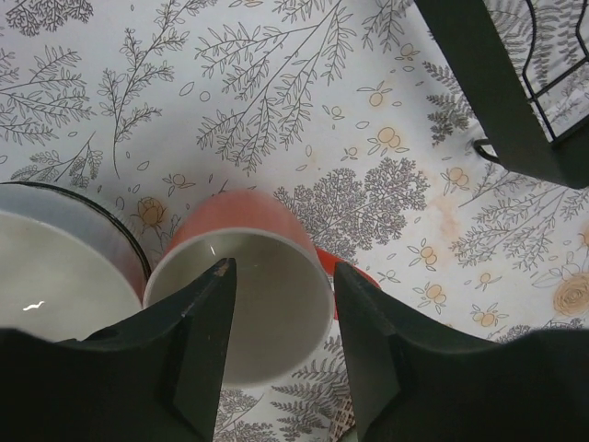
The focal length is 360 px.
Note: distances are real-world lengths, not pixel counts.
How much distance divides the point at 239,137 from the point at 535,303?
0.911 feet

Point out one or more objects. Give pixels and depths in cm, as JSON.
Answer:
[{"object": "white bowl", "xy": [56, 275], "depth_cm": 20.6}, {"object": "mug", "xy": [242, 218], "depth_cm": 15.7}]

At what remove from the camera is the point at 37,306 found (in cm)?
20.3

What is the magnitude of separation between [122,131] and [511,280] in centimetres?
30.9

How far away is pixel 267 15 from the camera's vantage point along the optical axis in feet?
0.679

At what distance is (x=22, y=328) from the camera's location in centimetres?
19.7

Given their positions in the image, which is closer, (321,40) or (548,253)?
(321,40)

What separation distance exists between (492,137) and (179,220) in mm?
203

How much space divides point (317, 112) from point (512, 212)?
0.546 feet

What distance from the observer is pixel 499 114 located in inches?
7.41

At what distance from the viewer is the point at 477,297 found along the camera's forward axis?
29.2cm

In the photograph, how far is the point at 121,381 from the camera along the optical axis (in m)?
0.051

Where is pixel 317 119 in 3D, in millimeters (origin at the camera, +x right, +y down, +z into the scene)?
(20, -67, 230)

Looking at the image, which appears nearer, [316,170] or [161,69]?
[161,69]

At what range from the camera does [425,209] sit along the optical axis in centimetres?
26.0

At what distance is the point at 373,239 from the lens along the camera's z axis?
264 mm

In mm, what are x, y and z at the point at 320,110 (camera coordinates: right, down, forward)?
(21, -72, 229)

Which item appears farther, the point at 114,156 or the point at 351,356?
the point at 114,156
